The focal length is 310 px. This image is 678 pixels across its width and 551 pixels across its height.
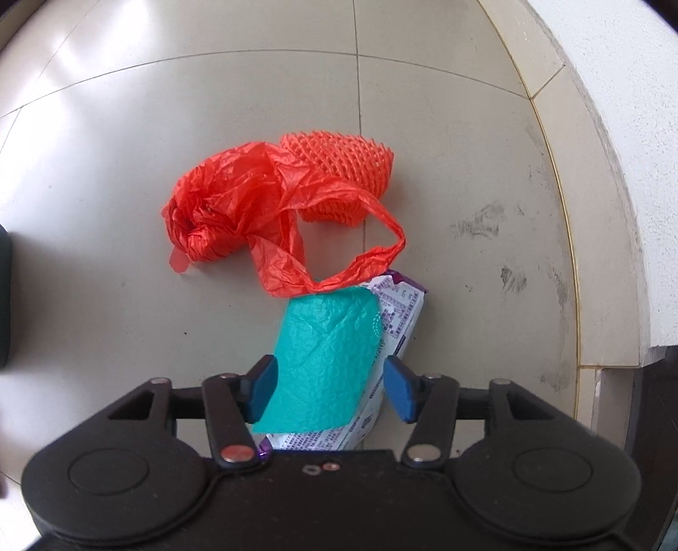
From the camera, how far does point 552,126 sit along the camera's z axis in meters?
0.344

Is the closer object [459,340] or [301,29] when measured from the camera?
[459,340]

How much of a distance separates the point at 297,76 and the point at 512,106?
309 mm

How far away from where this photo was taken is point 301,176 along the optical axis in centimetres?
20.2

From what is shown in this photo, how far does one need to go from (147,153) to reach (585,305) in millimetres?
547

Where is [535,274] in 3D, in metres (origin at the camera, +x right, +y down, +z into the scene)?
(0.231, -0.016, 0.305)

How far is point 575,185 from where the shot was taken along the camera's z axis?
0.324 metres

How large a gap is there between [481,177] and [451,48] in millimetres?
250

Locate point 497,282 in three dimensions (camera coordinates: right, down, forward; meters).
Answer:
(0.172, -0.007, 0.297)

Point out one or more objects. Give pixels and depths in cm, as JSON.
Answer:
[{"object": "tiled floor", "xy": [126, 321], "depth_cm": 23.5}, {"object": "crumpled red plastic bag", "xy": [229, 203], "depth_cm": 20.4}, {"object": "teal embossed packet", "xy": [326, 356], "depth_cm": 21.1}, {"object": "purple-and-white printed wrapper", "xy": [398, 313], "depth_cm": 23.1}]

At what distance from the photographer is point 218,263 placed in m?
0.252

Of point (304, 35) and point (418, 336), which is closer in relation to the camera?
point (418, 336)

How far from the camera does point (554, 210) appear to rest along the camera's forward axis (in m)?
0.326

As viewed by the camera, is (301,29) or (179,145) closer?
(179,145)

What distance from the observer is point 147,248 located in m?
0.250

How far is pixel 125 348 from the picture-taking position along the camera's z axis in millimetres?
231

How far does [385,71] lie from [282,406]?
15.50 inches

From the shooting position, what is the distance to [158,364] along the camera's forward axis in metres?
0.232
